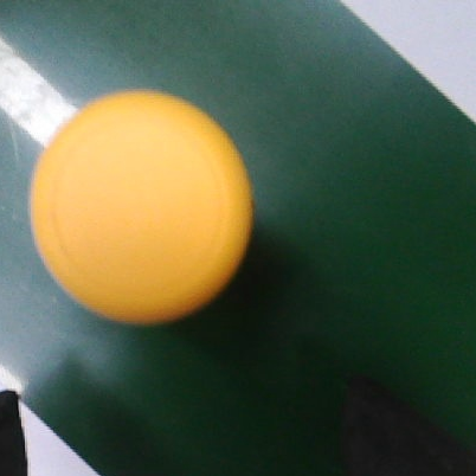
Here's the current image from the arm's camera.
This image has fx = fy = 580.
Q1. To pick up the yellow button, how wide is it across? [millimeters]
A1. 33

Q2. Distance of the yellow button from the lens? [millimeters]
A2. 84

